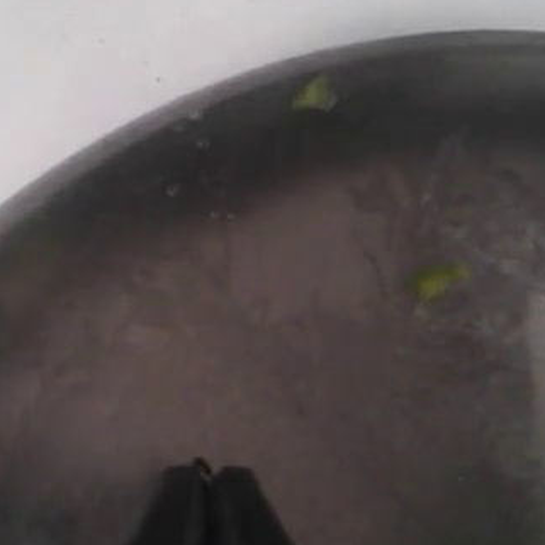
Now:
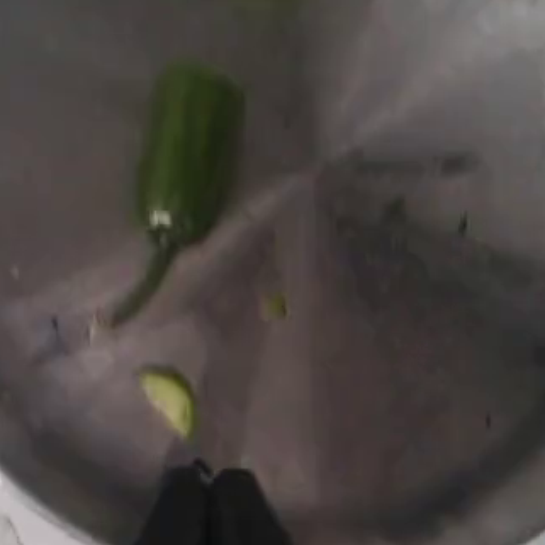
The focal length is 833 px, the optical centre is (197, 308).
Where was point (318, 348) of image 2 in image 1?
out of view
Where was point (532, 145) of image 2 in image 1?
out of view
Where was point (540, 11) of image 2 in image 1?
out of view
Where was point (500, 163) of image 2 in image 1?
out of view
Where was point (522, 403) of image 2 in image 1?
out of view
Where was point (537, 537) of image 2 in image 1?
out of view
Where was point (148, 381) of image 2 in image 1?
out of view
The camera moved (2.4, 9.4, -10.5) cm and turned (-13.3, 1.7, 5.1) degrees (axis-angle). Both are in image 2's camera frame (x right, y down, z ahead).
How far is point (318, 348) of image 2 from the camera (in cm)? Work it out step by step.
In image 1: out of view, so can't triangulate
Depth by eye ≈ 25.0 cm
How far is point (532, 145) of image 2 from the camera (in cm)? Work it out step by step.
In image 1: out of view, so can't triangulate
Depth by eye ≈ 26.7 cm
